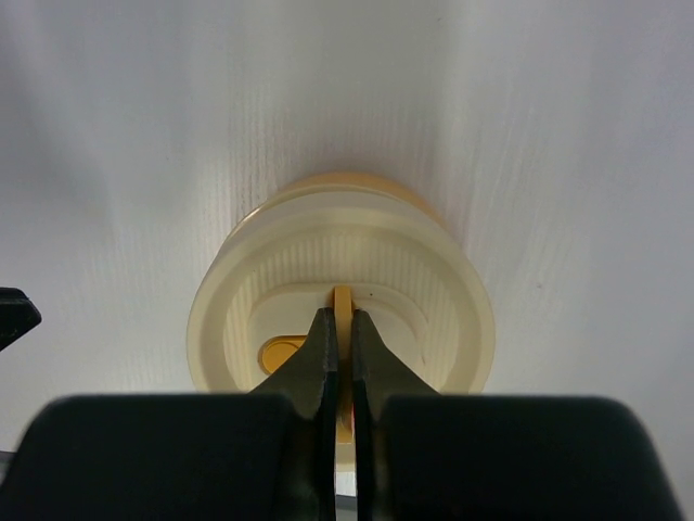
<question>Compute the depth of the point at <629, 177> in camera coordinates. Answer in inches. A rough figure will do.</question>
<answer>Approx. 8 in</answer>
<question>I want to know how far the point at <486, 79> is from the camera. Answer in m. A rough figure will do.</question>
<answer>Approx. 0.18 m</answer>
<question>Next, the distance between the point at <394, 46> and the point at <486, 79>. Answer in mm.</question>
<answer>Approx. 42 mm</answer>
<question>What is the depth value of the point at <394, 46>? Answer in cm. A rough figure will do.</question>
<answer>Approx. 18 cm</answer>
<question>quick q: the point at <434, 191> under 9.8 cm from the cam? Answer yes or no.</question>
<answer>No</answer>
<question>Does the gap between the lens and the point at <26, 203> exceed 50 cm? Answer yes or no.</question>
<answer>No</answer>
